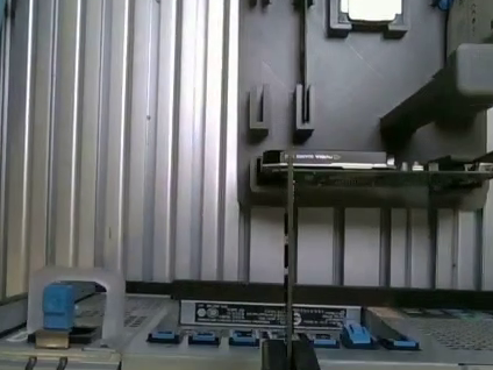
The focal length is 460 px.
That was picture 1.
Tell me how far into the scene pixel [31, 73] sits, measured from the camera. About 389 millimetres.
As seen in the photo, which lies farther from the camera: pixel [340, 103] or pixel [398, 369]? Pixel [340, 103].
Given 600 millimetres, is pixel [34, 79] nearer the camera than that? Yes.
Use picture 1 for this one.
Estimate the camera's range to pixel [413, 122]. About 339 millimetres.
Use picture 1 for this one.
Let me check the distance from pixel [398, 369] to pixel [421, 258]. About 195 millimetres.
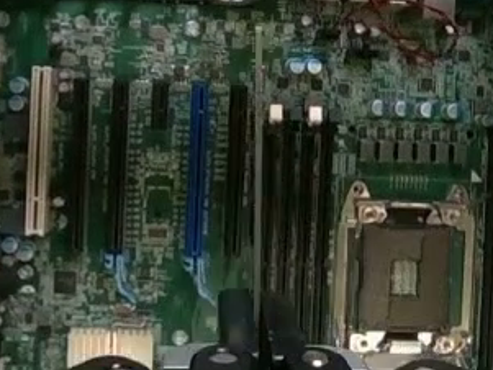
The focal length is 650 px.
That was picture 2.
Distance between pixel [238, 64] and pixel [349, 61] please About 60 millimetres.
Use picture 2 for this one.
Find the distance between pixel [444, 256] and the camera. About 367 millimetres.
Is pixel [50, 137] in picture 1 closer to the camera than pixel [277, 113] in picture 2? No.
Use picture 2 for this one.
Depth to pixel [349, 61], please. About 349 millimetres.
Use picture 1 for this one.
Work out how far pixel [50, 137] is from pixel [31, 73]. About 56 millimetres.
